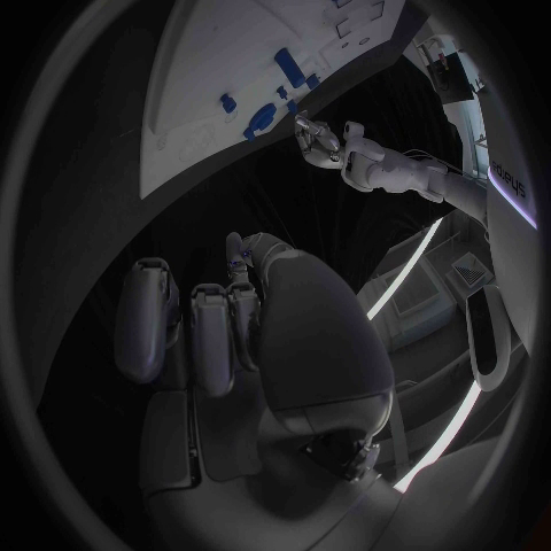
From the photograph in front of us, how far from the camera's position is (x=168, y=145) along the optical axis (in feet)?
0.43

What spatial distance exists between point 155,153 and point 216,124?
0.10 m

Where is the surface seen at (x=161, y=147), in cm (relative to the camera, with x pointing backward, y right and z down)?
(-12.3, -12.5, -11.5)

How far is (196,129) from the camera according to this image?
150 millimetres

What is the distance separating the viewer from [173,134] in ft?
0.41

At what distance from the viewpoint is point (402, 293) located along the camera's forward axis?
148.7 cm

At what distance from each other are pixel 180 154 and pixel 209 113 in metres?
0.07

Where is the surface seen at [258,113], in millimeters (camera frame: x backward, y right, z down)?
(-230, -26, -246)

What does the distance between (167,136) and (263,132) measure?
32.1 centimetres

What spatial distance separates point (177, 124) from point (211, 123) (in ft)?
0.29

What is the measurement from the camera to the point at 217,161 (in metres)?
0.30

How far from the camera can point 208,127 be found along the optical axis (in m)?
0.17

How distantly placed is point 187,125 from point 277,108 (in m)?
0.24

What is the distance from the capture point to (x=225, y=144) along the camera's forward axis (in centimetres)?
25.8

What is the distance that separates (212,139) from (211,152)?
0.04 m

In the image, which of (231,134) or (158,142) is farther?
(231,134)

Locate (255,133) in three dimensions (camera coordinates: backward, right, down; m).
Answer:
(-0.326, -0.043, -0.286)

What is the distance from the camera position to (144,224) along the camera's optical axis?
0.23 m

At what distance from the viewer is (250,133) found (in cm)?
27.2

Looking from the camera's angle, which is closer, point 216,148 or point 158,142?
point 158,142
